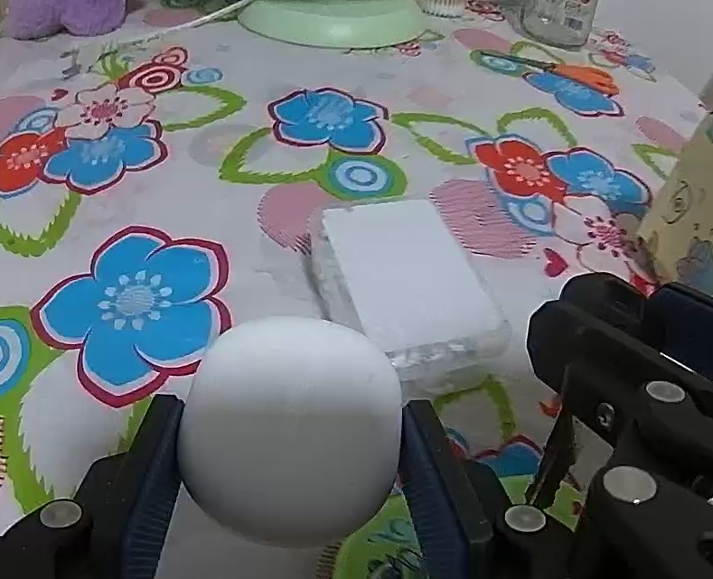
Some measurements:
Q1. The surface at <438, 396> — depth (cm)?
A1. About 20.4 cm

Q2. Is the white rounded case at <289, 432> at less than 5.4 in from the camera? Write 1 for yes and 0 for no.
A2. 1

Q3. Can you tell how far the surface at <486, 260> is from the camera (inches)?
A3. About 10.2 in

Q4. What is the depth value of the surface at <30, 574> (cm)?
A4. About 5.8 cm

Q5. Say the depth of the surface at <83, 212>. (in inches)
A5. About 10.0 in

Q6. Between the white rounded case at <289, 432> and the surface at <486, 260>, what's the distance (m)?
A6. About 0.173 m

